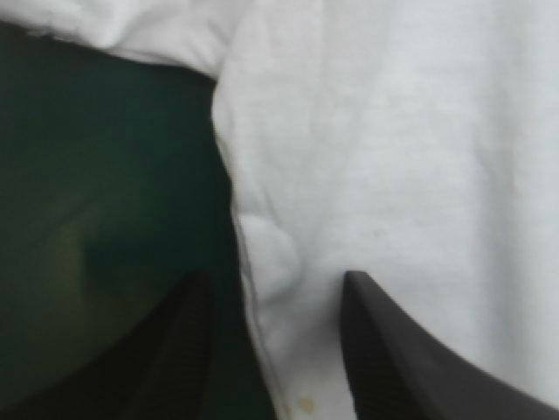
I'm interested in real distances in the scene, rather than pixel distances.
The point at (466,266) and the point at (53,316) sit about 116 millimeters from each other.
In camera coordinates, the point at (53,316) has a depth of 119 millimeters.
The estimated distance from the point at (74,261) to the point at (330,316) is 71 millimeters.
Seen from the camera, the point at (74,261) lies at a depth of 117 millimeters.
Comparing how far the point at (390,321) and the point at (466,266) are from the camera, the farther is the point at (466,266).
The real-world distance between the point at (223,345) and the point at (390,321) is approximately 54 millimeters.
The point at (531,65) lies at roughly 114 millimeters from the camera.
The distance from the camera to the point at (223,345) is 123 millimeters.
